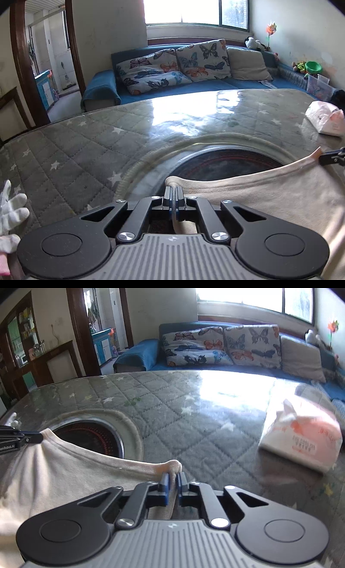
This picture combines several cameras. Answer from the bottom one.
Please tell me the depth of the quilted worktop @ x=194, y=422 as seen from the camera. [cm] 24.7 centimeters.
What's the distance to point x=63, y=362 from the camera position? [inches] 63.3 inches.
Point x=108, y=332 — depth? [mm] 2273 millimeters.
